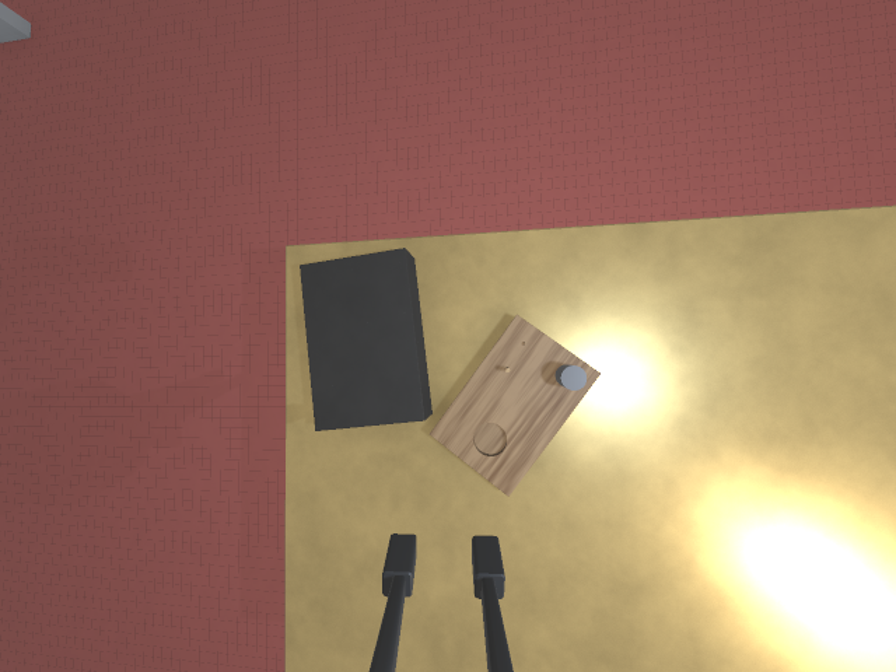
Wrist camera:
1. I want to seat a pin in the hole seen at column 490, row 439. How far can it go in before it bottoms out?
0.9 centimetres
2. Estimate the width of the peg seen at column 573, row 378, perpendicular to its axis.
2.3 centimetres
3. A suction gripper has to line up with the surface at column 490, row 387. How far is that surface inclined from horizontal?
0°
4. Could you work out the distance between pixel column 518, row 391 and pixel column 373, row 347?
16.1 centimetres
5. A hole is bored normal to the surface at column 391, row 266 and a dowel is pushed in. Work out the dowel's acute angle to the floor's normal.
0°
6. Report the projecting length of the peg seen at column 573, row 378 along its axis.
3.6 centimetres
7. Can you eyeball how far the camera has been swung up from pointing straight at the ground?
9°
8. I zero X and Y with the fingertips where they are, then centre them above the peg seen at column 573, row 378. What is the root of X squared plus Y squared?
9.9 centimetres
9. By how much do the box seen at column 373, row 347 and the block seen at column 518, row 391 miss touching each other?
1.1 centimetres
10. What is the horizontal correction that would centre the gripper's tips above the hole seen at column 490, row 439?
2.5 centimetres
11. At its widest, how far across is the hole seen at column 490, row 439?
3.6 centimetres
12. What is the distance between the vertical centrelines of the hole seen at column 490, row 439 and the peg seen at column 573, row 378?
10.4 centimetres
